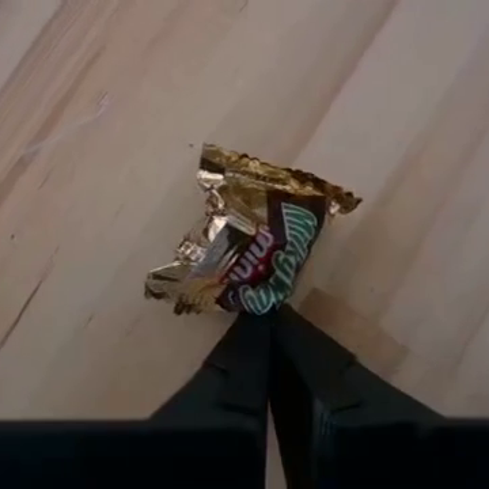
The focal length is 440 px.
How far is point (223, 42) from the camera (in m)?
0.122
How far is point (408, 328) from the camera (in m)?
0.100
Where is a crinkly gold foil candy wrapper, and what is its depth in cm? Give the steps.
Location: (272, 204)
Edges: (222, 310), (284, 168)
Size in pixels = √((284 − 222)² + (310 − 168)²) = 155 px
Physical size ≈ 3.4 cm
Depth = focal length × physical size / size in pixels = 440 × 3.4 / 155 = 9.7 cm
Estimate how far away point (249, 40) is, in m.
0.120
